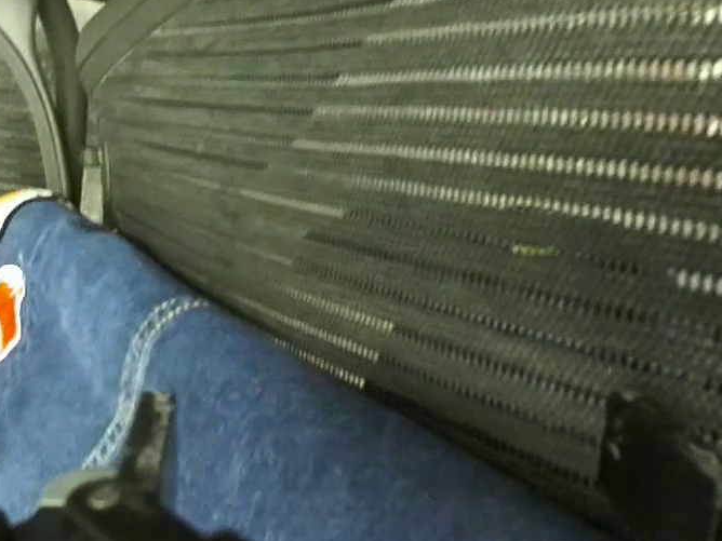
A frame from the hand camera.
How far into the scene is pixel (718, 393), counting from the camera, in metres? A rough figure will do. Maybe 0.17 m.
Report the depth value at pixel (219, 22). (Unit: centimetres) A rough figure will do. Roughly 29 cm from the viewpoint.
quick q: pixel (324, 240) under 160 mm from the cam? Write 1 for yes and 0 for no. 0
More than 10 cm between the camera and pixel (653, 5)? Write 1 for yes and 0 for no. 1
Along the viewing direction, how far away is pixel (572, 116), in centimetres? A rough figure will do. Around 19 cm.
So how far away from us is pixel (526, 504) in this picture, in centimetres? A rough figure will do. 19 cm.
